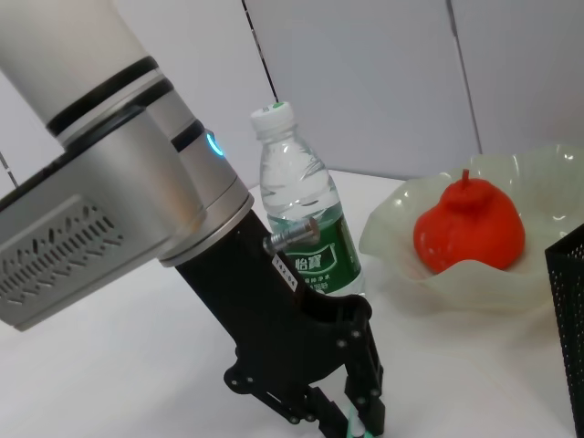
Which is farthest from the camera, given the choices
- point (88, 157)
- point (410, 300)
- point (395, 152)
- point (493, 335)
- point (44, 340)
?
point (395, 152)

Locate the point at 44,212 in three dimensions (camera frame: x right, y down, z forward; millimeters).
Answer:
(-94, -3, 207)

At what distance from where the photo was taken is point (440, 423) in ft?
1.055

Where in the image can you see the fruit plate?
(429, 275)

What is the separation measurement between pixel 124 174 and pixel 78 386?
36.4 cm

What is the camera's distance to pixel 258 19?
835 millimetres

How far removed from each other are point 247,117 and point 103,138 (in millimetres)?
704

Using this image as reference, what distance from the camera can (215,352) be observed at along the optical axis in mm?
471

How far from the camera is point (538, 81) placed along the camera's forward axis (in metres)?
0.487

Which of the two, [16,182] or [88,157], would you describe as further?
[16,182]

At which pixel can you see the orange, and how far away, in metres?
(467, 229), 0.429 metres

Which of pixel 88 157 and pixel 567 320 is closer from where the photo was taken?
pixel 88 157

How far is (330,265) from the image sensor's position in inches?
17.06

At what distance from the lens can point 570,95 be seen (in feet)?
1.535

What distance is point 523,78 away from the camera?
499mm

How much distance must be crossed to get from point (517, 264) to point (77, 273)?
34.3 cm

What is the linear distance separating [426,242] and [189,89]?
0.511 m

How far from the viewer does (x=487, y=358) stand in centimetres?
35.8

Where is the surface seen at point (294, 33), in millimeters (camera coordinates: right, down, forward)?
(-5, -260, 772)
